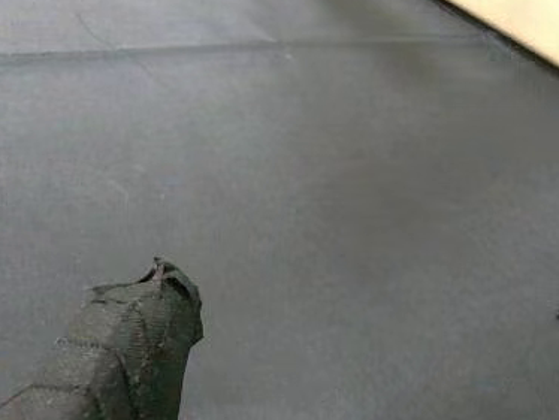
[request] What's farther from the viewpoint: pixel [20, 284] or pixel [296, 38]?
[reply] pixel [296, 38]
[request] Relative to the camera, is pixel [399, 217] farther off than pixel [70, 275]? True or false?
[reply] true
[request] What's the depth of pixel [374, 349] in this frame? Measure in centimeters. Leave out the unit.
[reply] 14.9
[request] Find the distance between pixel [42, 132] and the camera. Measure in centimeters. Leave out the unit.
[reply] 20.3
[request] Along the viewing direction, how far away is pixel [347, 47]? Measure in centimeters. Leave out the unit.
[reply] 27.0
